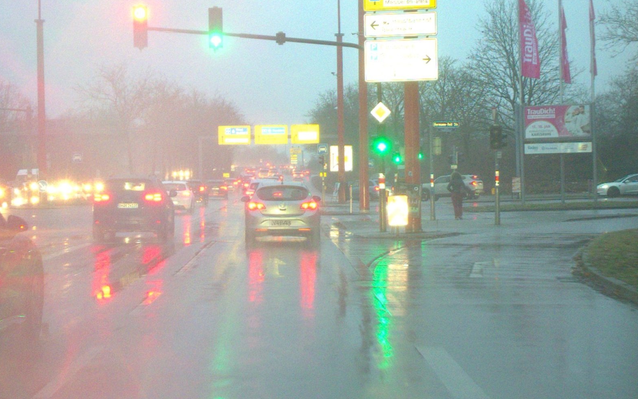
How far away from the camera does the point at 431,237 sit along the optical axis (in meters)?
36.2

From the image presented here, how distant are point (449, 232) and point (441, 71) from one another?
15.0 feet

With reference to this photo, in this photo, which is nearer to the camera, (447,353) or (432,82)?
(447,353)

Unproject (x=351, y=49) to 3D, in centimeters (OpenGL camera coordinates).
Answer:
(91, 409, -3810)

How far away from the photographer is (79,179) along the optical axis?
235ft

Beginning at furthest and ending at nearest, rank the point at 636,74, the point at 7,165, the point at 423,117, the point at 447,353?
the point at 7,165
the point at 423,117
the point at 447,353
the point at 636,74

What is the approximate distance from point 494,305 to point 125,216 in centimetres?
1069

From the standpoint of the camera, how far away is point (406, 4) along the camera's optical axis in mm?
37927

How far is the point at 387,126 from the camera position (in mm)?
39807

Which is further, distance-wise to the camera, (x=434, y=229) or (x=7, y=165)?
(x=7, y=165)

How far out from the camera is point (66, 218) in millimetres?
71408

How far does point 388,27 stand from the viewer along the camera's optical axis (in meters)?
38.0

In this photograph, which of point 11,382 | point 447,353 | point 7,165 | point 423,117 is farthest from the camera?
point 7,165

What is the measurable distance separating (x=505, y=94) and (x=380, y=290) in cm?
637

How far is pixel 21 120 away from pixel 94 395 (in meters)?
63.0

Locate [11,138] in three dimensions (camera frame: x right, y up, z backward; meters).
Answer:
(-15.73, 3.10, -70.92)

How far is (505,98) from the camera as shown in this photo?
37.8 m

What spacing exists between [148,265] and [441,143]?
9.27m

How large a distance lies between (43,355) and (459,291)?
87.9 ft

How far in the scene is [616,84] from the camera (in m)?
19.8

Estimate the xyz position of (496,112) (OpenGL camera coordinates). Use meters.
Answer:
(4.82, 2.36, -37.79)

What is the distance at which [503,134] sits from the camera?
3784 centimetres

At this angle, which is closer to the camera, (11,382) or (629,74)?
(11,382)
